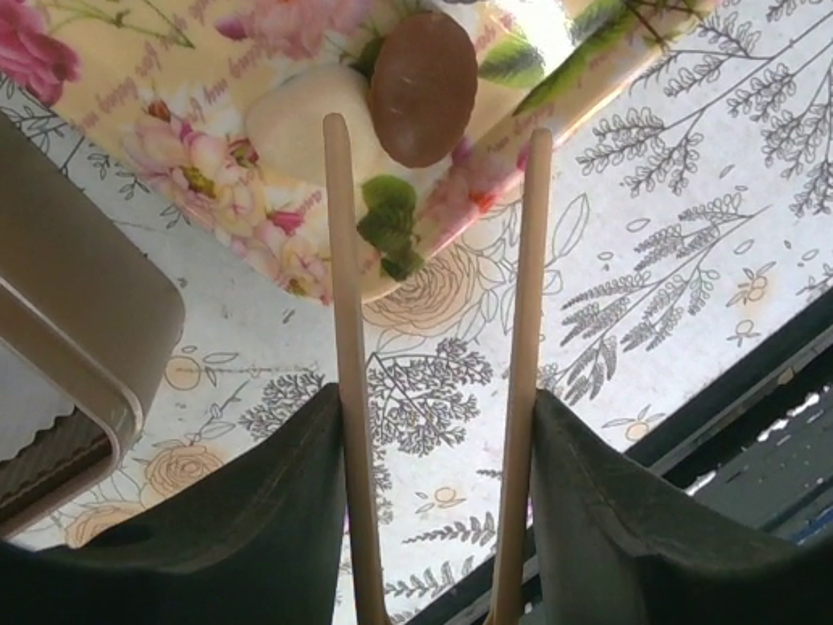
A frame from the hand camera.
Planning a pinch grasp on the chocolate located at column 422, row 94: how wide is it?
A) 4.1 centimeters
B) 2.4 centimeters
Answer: B) 2.4 centimeters
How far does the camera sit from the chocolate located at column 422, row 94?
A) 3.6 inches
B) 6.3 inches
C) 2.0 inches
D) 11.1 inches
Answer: B) 6.3 inches
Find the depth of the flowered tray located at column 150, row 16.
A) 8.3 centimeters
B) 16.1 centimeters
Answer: B) 16.1 centimeters
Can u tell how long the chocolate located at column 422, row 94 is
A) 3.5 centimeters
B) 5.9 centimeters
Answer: A) 3.5 centimeters
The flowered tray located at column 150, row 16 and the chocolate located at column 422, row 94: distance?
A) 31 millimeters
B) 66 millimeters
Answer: B) 66 millimeters
